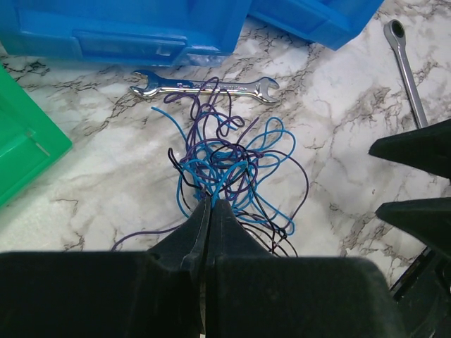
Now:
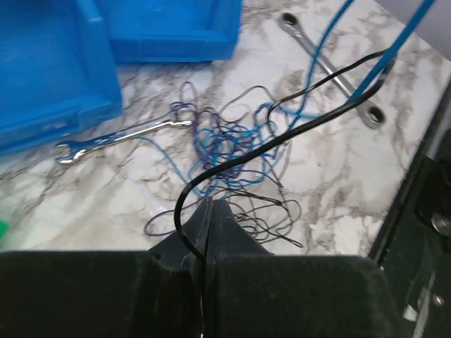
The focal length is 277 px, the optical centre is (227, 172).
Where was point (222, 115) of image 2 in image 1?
[304, 106]
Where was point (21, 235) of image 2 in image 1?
[73, 157]
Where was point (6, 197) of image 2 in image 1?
[69, 109]
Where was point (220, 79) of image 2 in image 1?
[313, 65]
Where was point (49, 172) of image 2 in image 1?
[120, 99]
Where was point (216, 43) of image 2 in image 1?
[336, 28]
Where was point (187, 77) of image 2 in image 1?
[283, 49]
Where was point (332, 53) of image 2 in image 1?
[420, 82]
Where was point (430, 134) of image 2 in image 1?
out of view
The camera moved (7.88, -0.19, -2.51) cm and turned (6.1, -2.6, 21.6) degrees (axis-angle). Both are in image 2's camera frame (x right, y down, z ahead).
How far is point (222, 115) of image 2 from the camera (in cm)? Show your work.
Match in image 1: (304, 106)
Lens distortion: small
With the camera's turn undone = (304, 106) rotated by (-6.1, 2.6, -21.6) degrees = (291, 110)
Parallax in x = 291 - 222 = 69 px
Pixels from centre = 291 - 227 = 64 px
Depth = (focal length · move right - pixels from centre · move ahead) / parallax = (277 · 7.88 - 64 · (-2.51)) / 69 = (2182.76 - (-160.64)) / 69 = 2343.4 / 69 = 34.0 cm
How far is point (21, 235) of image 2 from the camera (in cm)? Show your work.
Match in image 1: (73, 157)
Lens distortion: small
With the camera's turn undone = (73, 157) rotated by (-6.1, 2.6, -21.6) degrees = (98, 241)
Parallax in x = 98 - 21 = 77 px
Pixels from centre = 98 - 227 = -129 px
Depth = (focal length · move right - pixels from centre · move ahead) / parallax = (277 · 7.88 - (-129) · (-2.51)) / 77 = (2182.76 - 323.79) / 77 = 1858.97 / 77 = 24.1 cm
